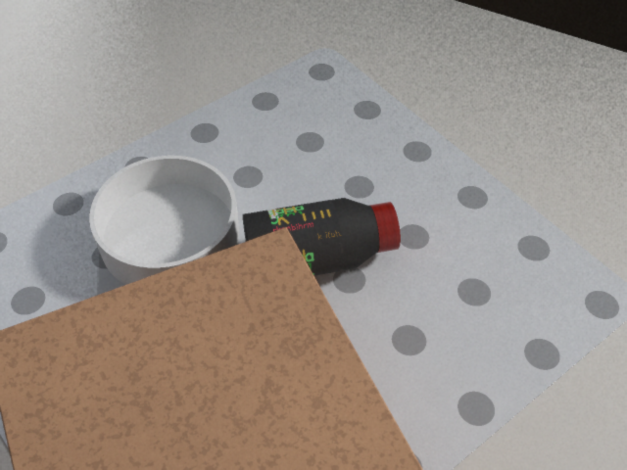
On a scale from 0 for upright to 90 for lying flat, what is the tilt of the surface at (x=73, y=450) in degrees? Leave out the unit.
90
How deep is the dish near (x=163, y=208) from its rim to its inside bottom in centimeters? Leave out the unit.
2.5
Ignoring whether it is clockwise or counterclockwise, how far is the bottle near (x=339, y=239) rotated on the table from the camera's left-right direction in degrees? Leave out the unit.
12
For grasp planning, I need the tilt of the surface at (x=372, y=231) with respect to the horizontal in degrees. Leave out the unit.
48
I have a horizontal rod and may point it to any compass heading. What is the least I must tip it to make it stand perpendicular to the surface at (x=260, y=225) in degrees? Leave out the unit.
90
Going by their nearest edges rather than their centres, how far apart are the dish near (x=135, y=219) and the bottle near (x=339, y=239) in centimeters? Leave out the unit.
0.4
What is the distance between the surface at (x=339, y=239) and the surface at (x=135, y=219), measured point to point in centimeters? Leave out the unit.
14.2
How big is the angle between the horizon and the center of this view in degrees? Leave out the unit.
52
